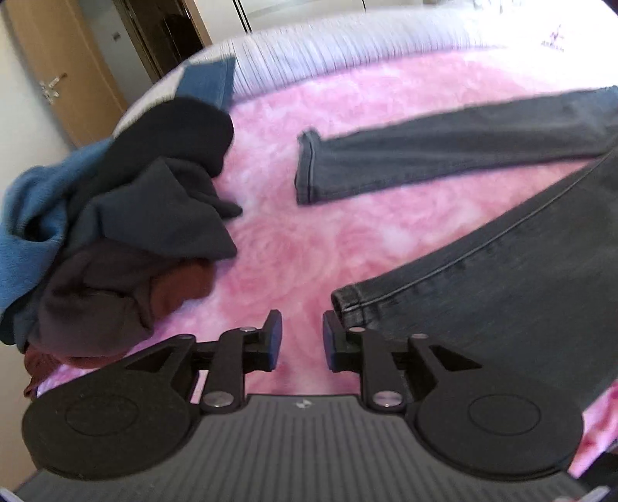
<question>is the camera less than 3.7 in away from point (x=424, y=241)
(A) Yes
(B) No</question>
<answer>(B)</answer>
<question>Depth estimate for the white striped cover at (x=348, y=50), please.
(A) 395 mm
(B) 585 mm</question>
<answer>(B)</answer>
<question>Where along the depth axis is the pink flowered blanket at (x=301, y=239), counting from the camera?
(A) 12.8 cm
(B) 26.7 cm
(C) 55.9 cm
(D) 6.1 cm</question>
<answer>(B)</answer>
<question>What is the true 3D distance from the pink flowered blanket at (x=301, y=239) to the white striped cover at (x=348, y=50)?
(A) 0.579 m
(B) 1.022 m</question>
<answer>(A)</answer>
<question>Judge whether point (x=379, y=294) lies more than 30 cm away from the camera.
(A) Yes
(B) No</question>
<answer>(B)</answer>
